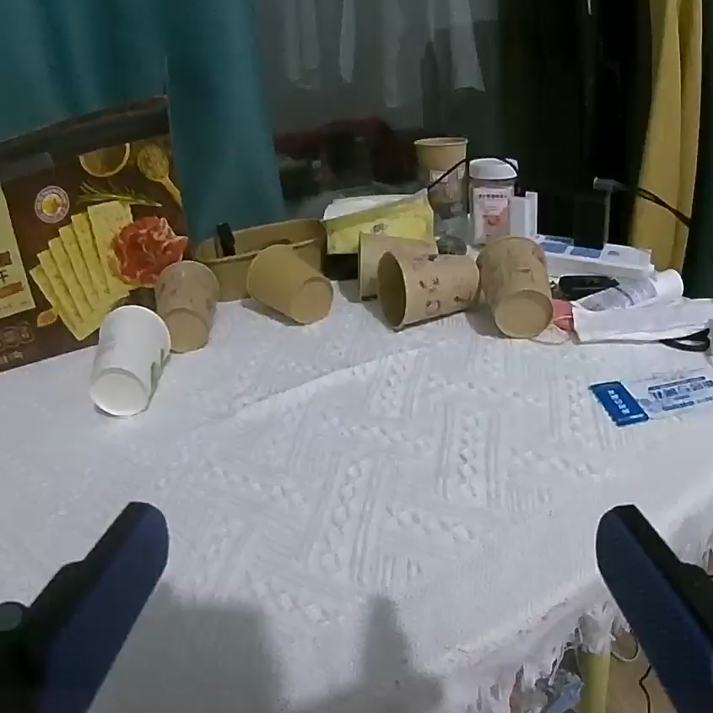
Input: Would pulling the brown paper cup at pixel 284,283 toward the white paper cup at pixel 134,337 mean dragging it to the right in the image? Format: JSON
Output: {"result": "no"}
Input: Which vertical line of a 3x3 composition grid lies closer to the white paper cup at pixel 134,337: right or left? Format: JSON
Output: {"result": "left"}
